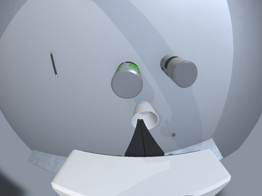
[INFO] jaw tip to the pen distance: 378 mm
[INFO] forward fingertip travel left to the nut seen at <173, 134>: 298 mm
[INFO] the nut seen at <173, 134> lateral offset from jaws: right: 199 mm
